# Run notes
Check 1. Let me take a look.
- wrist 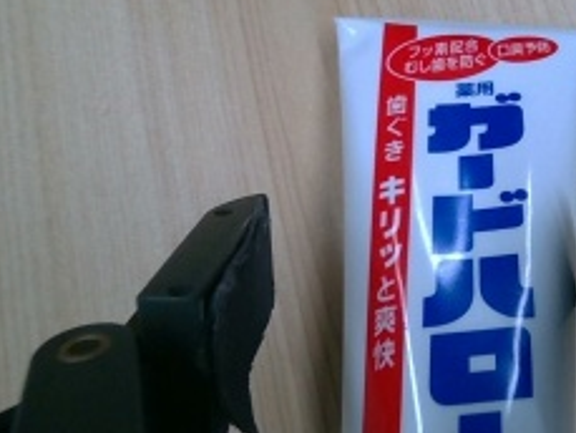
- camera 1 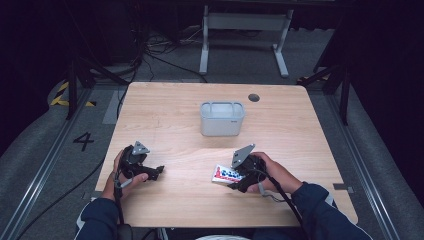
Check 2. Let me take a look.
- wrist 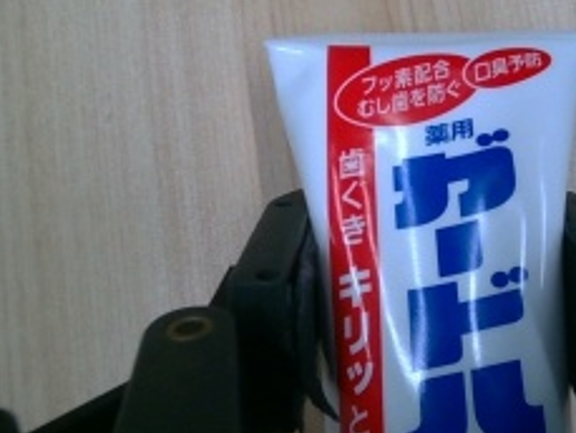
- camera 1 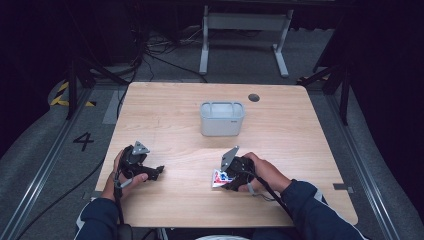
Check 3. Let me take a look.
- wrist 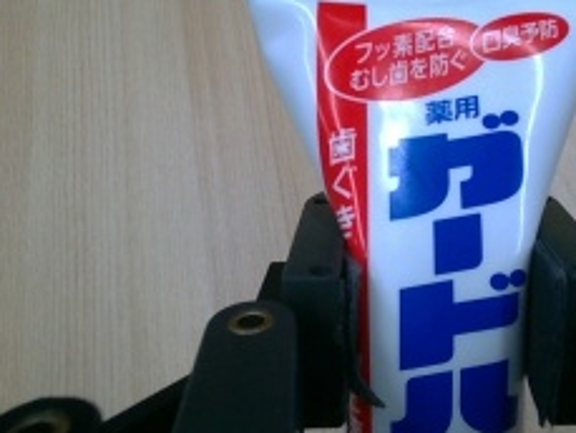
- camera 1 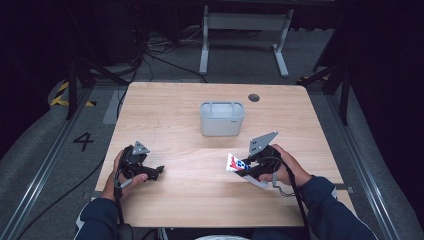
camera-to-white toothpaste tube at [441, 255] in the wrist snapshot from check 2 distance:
0.07 m
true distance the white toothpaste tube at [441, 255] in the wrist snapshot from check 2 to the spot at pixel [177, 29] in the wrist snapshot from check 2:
0.08 m
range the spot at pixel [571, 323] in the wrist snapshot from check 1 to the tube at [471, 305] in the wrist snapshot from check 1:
0.02 m
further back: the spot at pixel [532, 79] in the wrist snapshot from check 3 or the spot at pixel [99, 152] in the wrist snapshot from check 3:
The spot at pixel [99, 152] in the wrist snapshot from check 3
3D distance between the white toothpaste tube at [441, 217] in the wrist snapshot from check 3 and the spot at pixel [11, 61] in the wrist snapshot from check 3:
0.22 m
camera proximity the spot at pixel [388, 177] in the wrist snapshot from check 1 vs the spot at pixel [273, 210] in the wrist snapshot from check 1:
The spot at pixel [388, 177] in the wrist snapshot from check 1
